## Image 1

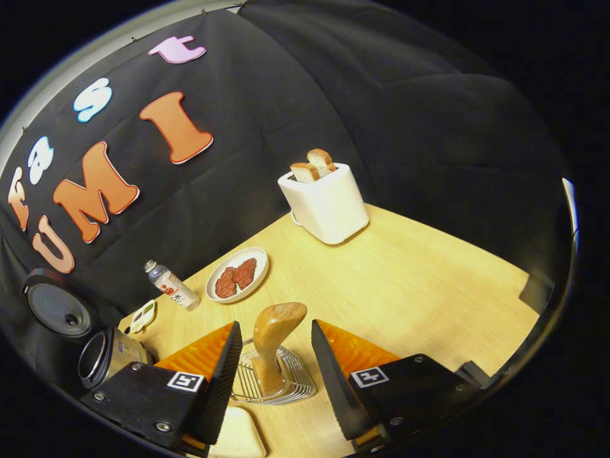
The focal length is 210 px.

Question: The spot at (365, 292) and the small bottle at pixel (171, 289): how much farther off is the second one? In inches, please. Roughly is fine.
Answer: 5 inches

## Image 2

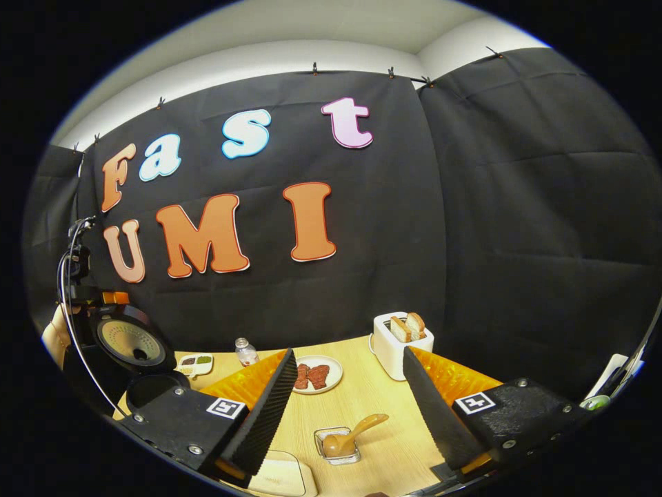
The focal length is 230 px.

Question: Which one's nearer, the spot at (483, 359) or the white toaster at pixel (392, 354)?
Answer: The white toaster at pixel (392, 354)

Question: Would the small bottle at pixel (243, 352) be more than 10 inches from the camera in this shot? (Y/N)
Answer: Y

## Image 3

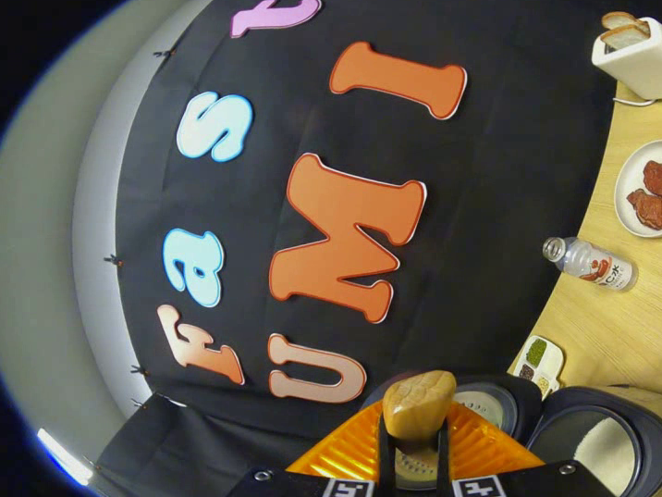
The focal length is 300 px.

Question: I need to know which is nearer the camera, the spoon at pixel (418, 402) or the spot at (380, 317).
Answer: The spoon at pixel (418, 402)

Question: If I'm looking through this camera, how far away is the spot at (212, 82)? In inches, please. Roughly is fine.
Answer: 25 inches

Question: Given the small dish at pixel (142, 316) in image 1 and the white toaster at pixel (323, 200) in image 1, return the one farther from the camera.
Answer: The small dish

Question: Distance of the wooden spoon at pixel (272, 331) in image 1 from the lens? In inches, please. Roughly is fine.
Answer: 5 inches

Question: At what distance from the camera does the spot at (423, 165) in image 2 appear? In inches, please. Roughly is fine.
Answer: 32 inches

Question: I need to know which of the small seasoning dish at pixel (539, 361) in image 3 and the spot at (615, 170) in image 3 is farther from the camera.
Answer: The small seasoning dish at pixel (539, 361) in image 3

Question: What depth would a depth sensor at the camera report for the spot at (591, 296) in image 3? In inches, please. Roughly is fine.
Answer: 17 inches

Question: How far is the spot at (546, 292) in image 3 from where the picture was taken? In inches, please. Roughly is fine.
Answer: 24 inches

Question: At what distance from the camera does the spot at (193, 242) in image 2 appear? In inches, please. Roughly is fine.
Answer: 29 inches

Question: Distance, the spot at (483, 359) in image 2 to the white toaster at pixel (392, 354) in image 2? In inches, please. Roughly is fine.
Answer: 21 inches

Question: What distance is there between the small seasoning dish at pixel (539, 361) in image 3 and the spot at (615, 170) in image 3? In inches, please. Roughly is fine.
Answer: 22 inches

